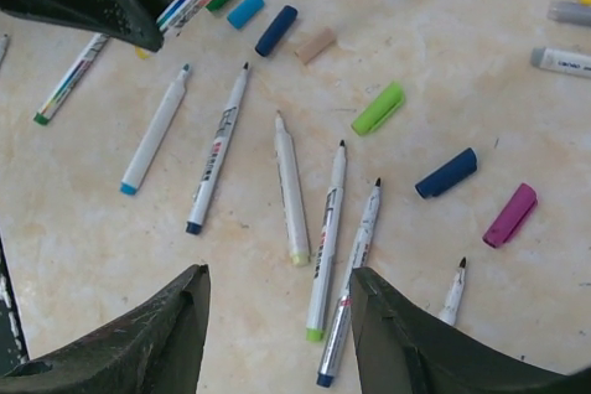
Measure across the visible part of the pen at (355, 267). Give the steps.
True span ≈ 13.5 cm
Opposite edges: (323, 387), (380, 179)
Apparent span = √((380 - 323)² + (387 - 179)²) = 216 px
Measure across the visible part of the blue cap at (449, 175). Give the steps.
True span ≈ 4.1 cm
Opposite edges: (421, 195), (476, 156)
Apparent span = √((476 - 421)² + (195 - 156)²) = 67 px
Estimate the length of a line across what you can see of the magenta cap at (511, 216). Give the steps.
True span ≈ 4.2 cm
Opposite edges: (491, 245), (532, 189)
Apparent span = √((532 - 491)² + (245 - 189)²) = 69 px
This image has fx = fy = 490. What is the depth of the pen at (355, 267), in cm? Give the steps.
Depth = focal length · true span / apparent span = 490 · 13.5 / 216 = 30.6 cm
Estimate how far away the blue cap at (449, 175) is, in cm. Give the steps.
Depth = focal length · true span / apparent span = 490 · 4.1 / 67 = 30.0 cm
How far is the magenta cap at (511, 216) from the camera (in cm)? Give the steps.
Depth = focal length · true span / apparent span = 490 · 4.2 / 69 = 29.8 cm
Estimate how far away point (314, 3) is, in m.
0.37
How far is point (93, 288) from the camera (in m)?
0.35
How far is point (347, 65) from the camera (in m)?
0.35
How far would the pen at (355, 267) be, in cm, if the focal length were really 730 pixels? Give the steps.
Depth = focal length · true span / apparent span = 730 · 13.5 / 216 = 45.6 cm
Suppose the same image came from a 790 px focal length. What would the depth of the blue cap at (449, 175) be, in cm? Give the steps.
Depth = focal length · true span / apparent span = 790 · 4.1 / 67 = 48.3 cm
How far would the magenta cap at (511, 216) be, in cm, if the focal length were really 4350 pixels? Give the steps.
Depth = focal length · true span / apparent span = 4350 · 4.2 / 69 = 264.8 cm
